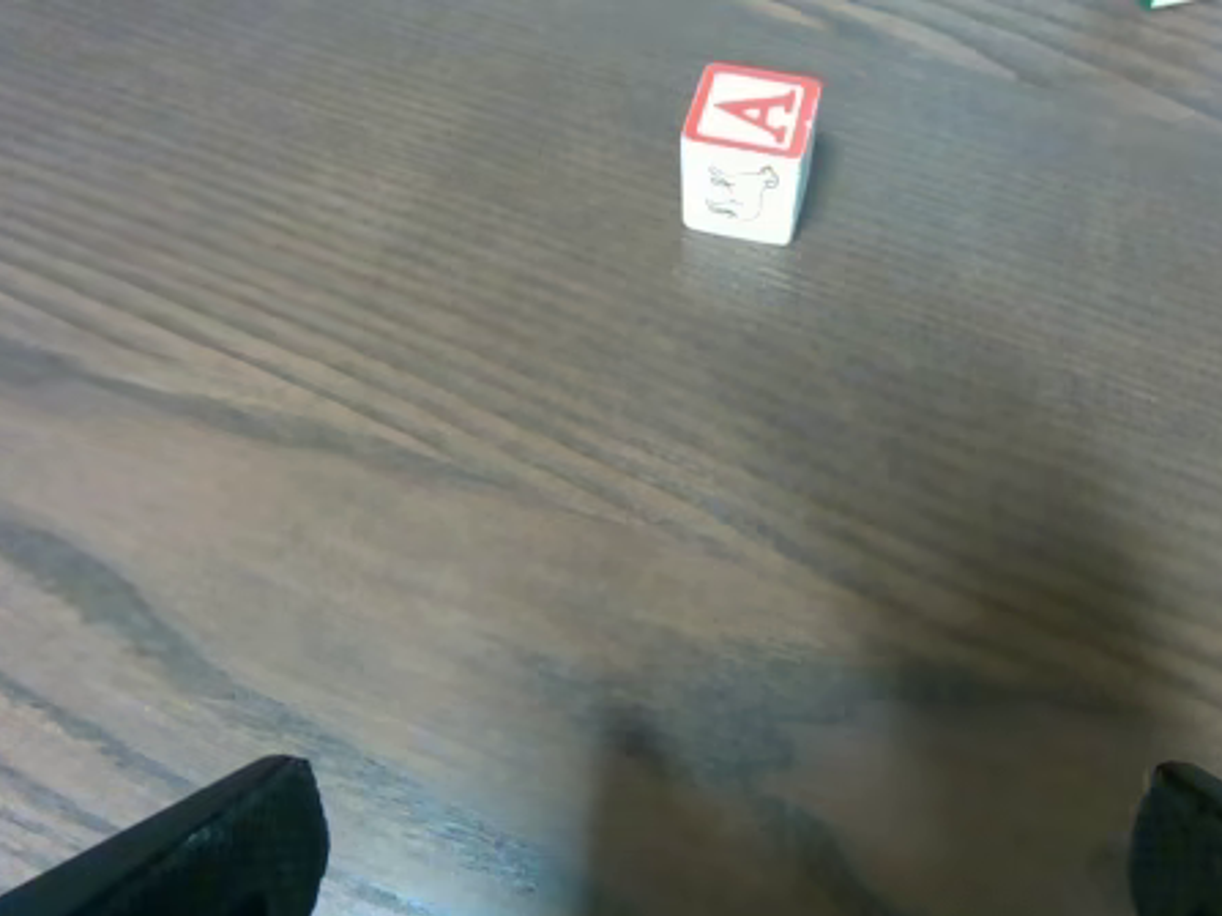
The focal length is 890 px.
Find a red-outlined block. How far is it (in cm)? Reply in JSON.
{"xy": [753, 110], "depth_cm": 22.0}
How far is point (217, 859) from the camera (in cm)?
7.7
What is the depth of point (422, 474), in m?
0.207
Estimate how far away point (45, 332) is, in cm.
22.3
